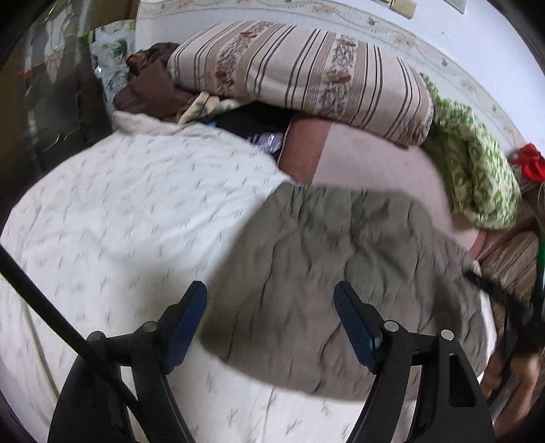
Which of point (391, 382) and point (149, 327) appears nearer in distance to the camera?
point (391, 382)

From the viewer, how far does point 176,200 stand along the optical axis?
37.2 centimetres

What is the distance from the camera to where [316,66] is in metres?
0.38

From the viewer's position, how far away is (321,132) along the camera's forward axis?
0.48 metres

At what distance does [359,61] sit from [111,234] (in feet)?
2.21

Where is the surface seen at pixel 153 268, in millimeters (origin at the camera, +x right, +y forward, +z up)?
(-172, 268, -58)

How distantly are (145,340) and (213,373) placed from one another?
0.20 metres

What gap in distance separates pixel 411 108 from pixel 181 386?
0.67m

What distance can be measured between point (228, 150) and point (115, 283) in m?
0.40

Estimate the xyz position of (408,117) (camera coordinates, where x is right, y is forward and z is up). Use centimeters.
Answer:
(33.3, 37.7, 26.9)

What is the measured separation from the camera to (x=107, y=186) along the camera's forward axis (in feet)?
1.14

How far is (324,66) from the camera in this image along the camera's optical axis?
0.38m

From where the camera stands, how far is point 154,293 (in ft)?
0.80

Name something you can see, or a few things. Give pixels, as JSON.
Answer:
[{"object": "olive garment", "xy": [324, 272]}]

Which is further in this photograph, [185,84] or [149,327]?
[185,84]

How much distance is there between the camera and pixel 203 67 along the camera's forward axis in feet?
1.38

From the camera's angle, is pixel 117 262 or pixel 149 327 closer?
pixel 149 327

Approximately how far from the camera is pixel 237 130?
21.55 inches
